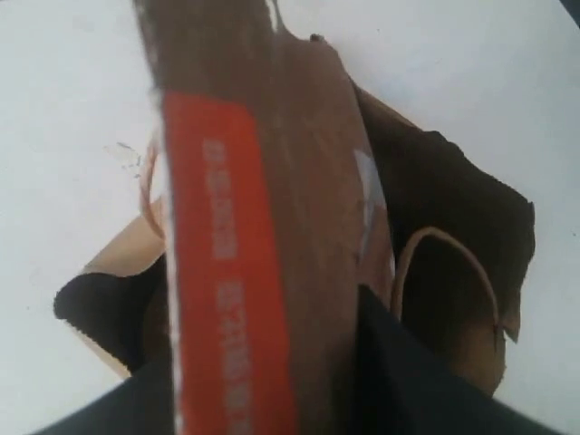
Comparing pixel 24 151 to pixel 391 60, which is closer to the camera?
pixel 24 151

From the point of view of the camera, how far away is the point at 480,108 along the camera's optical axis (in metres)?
0.578

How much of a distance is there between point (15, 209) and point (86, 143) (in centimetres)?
9.3

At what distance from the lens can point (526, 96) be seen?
1.963 feet

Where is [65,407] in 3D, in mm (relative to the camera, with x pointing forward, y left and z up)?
(396, 196, -184)

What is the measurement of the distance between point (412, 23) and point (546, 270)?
353 millimetres

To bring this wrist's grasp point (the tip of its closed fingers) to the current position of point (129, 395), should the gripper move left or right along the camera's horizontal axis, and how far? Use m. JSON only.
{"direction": "left", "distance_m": 0.026}

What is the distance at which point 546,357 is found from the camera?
1.609 ft

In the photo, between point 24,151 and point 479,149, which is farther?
point 479,149

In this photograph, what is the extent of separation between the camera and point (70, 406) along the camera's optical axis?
1.301ft

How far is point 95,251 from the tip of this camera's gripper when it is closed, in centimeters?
37.4

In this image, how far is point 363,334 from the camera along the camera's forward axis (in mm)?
91

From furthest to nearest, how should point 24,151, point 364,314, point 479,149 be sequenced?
point 479,149, point 24,151, point 364,314

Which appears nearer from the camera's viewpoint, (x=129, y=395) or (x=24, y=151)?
(x=129, y=395)

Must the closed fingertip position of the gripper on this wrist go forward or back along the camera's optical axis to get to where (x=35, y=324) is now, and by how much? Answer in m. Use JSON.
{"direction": "forward", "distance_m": 0.292}

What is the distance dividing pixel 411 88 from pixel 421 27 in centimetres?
9.6

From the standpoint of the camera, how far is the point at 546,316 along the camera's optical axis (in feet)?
1.660

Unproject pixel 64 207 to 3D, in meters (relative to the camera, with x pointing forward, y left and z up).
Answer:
(0.449, 0.223, -0.010)

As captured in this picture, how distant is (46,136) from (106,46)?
4.91 inches

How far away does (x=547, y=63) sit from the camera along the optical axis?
624 mm

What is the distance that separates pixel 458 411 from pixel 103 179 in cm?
45.7

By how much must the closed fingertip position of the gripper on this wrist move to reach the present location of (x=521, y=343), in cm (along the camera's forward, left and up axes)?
(37.1, -25.2, -12.8)

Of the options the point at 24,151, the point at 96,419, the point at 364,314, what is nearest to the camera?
the point at 96,419

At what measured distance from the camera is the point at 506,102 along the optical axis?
589 mm

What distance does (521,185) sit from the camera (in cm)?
55.5

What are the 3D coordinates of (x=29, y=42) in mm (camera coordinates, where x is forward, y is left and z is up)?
(497, 286, 172)

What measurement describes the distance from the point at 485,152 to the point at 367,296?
513 millimetres
